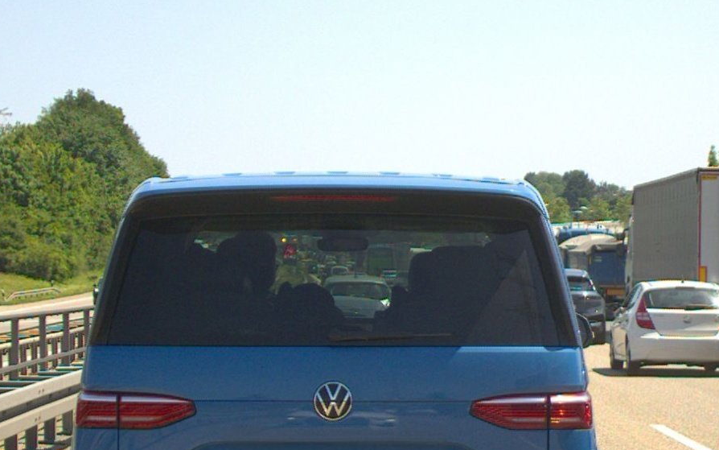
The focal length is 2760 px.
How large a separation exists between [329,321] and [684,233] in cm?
6051

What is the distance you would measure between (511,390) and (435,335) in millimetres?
313

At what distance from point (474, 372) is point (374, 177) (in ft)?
3.20

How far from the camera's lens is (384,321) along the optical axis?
30.1 feet

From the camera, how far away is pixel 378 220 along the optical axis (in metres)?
9.27

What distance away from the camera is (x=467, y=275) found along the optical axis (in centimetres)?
936

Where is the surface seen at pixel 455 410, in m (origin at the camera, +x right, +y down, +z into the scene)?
(0.32, 0.61, 9.18)

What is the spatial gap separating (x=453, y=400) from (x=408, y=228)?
0.60 m

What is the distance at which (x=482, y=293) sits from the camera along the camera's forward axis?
30.2 ft

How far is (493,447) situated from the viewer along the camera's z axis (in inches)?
361

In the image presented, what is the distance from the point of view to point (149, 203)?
938cm

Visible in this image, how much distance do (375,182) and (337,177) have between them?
0.60 feet

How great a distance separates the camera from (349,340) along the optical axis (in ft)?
30.2

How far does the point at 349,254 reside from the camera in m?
9.24

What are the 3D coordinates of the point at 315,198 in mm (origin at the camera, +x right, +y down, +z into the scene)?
(-148, -88, 9227)

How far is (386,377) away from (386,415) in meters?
0.13

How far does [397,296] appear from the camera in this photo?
30.4 feet

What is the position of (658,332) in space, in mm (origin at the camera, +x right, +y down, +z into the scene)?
(4596, 1648, 42251)
